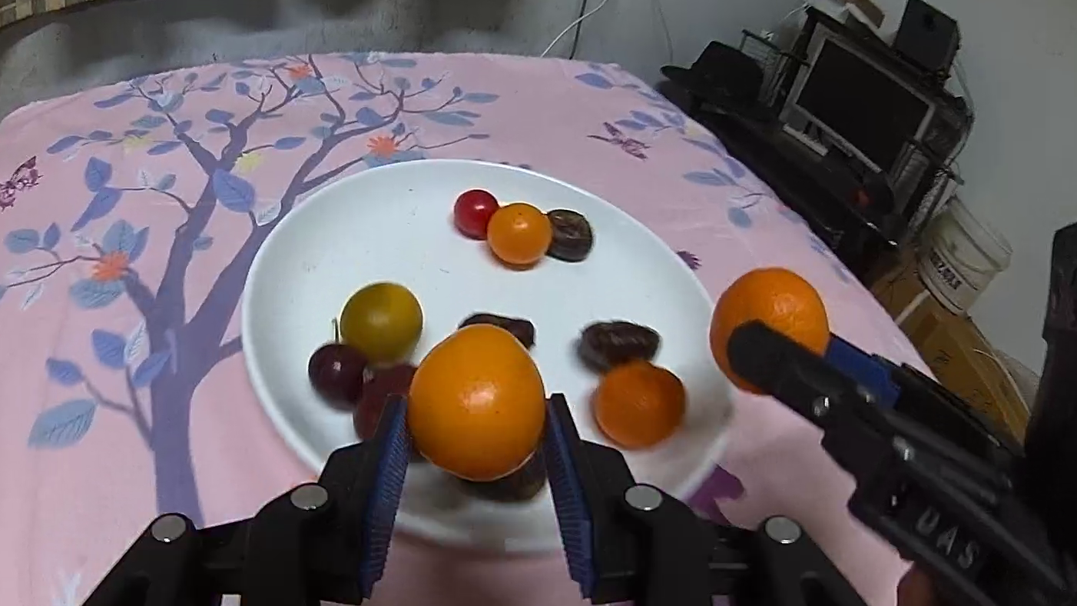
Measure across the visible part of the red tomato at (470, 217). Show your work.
Actual span ~ 3.1 cm
Endpoints: (463, 235), (483, 190)
Span in pixels = sqrt((483 - 463)**2 + (235 - 190)**2) = 49 px
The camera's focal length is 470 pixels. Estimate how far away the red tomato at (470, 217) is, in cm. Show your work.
Depth = focal length * actual span / span in pixels = 470 * 3.1 / 49 = 29.7 cm
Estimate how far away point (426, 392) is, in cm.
11.0
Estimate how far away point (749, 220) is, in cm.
39.2
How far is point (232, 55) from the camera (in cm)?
80.2
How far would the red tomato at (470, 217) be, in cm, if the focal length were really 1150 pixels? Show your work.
Depth = focal length * actual span / span in pixels = 1150 * 3.1 / 49 = 72.8 cm
